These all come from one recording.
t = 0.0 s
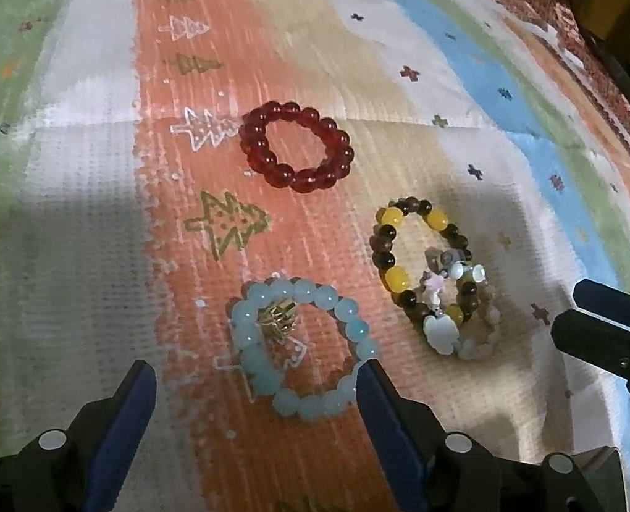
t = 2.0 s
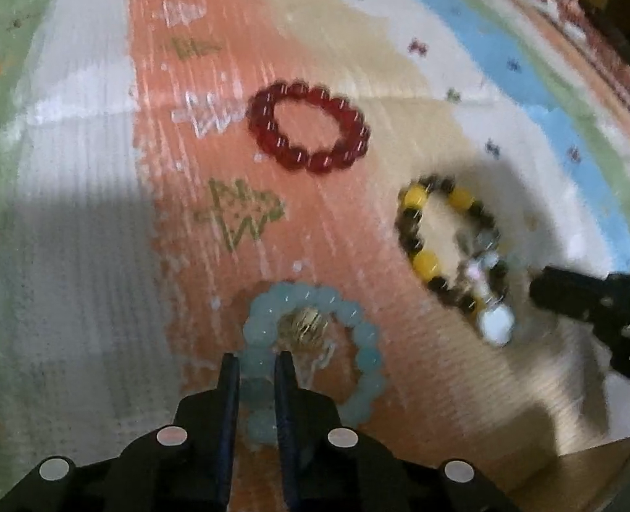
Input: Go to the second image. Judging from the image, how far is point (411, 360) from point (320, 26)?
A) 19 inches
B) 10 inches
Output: B
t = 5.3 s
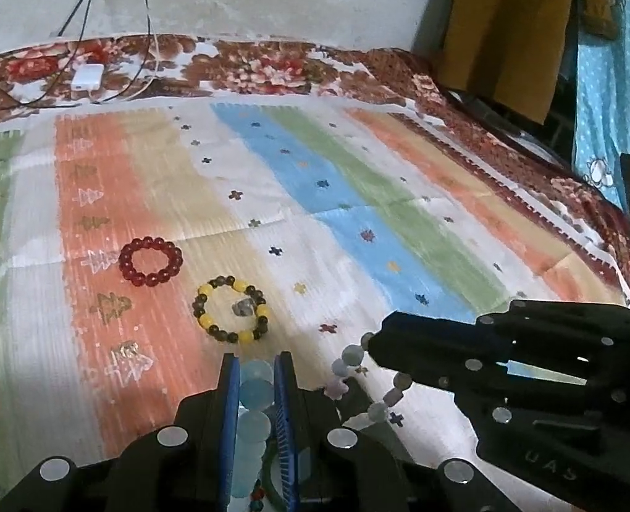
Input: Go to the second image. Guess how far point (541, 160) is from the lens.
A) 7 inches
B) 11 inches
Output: B
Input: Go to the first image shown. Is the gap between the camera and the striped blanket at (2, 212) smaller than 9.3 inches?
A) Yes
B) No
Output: A
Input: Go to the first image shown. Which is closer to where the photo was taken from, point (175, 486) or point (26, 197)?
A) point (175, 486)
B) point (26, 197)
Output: A
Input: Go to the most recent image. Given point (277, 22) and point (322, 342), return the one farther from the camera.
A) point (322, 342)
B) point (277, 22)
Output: B
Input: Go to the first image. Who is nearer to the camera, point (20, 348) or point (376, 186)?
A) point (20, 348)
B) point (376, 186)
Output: A
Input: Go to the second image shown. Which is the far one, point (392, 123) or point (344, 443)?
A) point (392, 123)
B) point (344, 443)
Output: A
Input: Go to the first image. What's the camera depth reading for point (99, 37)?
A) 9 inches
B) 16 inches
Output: A
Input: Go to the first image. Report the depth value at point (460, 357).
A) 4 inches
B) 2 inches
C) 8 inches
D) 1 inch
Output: C
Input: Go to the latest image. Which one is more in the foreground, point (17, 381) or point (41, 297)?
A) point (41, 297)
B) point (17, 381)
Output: B
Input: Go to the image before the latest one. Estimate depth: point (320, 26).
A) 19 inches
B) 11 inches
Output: B
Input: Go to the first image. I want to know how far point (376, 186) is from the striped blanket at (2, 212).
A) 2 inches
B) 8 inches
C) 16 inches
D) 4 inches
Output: B
